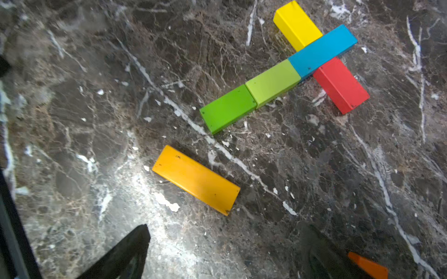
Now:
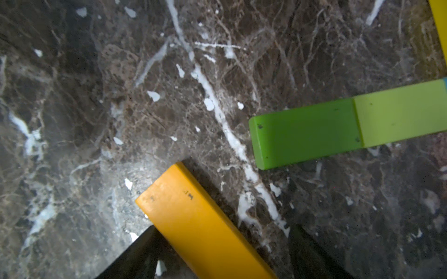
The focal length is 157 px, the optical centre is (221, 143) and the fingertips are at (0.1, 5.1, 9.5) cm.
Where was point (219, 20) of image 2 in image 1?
[171, 71]
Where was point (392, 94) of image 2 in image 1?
[264, 74]
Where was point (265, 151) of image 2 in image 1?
[209, 123]
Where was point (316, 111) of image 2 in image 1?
[229, 96]
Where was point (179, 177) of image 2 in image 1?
[171, 150]
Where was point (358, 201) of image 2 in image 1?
[273, 133]
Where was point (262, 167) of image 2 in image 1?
[212, 132]
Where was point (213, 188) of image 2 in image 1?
[192, 154]
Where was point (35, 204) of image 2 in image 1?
[99, 196]
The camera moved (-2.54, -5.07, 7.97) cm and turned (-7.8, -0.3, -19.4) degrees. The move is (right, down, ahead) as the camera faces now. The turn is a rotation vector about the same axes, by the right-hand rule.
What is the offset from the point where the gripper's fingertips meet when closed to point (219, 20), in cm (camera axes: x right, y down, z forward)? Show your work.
Same point in image 1: (171, 71)
Lens distortion: small, but non-square pixels can throw off triangulation
Depth by eye ≈ 10.6 cm
Right of the camera ≈ -0.1 cm
Down from the camera ≈ -7.7 cm
Offset = (right, down, depth) − fingertips = (-0.1, -7.7, 10.6) − (0.1, 5.1, 9.5) = (-0.2, -12.8, 1.1) cm
Between the fingers? no
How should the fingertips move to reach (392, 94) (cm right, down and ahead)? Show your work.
Same point in image 1: (264, 74)
Lens distortion: small
Without the rotation = (264, 74) rotated by (7.8, 0.3, 19.4) degrees = (293, 67)
Shift in x = 293 − 392 = -99 px
Pixels from centre = 293 − 221 = 72 px
Depth = (focal length × move right − pixels from centre × move ahead) / shift = (157 × (-2.54) − 72 × 7.97) / (-99) = (-398.78 − 573.84) / (-99) = -972.62 / (-99) = 9.8 cm
Right of the camera ≈ 10.8 cm
Down from the camera ≈ -2.9 cm
Offset = (right, down, depth) − fingertips = (10.8, -2.9, 9.8) − (0.1, 5.1, 9.5) = (10.7, -8.0, 0.3) cm
Between the fingers? no
